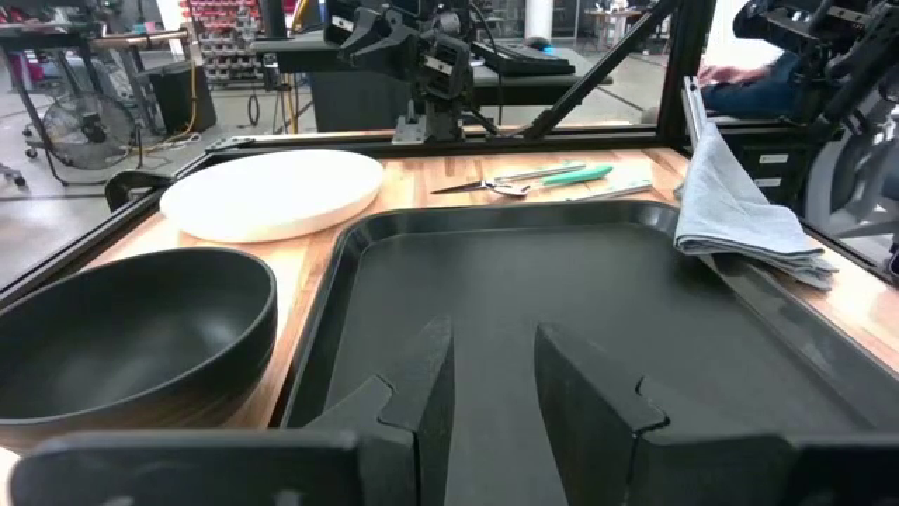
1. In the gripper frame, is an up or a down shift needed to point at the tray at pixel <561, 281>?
down
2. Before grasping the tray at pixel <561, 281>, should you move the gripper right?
Yes
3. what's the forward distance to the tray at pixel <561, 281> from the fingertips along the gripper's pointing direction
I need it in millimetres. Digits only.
199
